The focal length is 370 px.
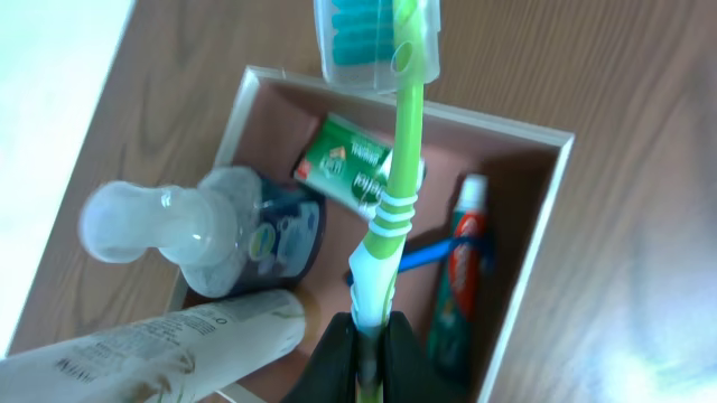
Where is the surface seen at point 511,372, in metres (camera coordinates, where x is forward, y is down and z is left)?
(0.242, 0.114, -0.101)

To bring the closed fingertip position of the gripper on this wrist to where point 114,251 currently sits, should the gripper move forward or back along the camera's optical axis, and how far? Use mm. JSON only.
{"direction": "forward", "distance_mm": 58}

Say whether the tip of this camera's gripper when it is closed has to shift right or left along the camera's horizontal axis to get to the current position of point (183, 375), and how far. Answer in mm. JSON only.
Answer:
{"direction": "left", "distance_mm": 75}

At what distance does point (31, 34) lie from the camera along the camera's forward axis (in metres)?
0.343

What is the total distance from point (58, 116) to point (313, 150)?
30.9 centimetres

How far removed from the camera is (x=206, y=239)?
18.7cm

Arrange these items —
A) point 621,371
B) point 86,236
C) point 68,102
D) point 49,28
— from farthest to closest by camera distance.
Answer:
point 68,102 → point 49,28 → point 621,371 → point 86,236

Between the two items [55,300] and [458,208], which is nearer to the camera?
[458,208]

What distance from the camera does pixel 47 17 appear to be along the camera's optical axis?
1.145 feet

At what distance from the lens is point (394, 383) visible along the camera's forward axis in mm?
60

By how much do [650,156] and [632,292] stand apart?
0.288 ft

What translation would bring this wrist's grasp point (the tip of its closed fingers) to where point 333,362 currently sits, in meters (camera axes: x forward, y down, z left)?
(-0.028, -0.004, 0.004)

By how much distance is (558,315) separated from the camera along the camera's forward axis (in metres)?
0.237

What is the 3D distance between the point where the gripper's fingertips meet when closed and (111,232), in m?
0.121

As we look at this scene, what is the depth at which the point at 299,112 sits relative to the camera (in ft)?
0.946

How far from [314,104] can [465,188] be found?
0.121 meters

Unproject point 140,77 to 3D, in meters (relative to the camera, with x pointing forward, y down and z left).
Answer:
(0.398, -0.138, 0.243)

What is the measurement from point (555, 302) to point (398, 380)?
219 mm

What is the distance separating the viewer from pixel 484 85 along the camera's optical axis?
0.271 m

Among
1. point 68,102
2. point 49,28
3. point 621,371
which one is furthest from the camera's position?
point 68,102

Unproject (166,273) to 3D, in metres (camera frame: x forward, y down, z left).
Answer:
(0.352, 0.069, 0.189)

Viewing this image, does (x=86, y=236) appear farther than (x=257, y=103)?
No

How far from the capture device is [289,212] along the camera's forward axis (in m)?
0.241

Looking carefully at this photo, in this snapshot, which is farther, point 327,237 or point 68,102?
point 68,102

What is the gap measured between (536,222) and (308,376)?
0.468ft

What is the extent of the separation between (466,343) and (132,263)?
330mm

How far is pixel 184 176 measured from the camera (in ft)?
1.179
